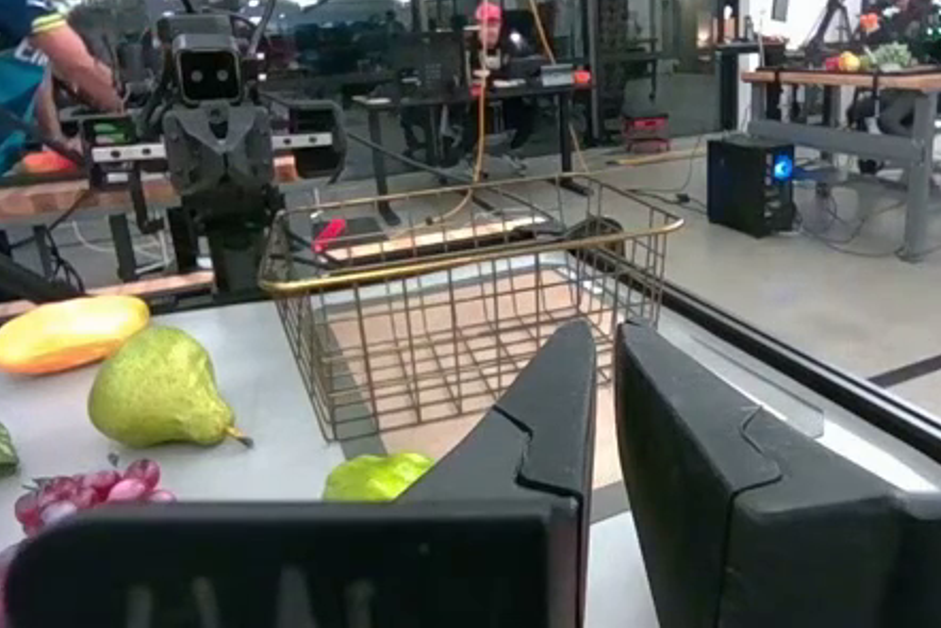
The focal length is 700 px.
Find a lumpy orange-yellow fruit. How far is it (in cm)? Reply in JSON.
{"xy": [69, 333], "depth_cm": 57.4}
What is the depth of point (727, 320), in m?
0.58
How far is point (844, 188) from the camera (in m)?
3.78
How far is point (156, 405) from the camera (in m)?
0.45
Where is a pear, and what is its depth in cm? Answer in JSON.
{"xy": [158, 403], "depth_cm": 44.8}
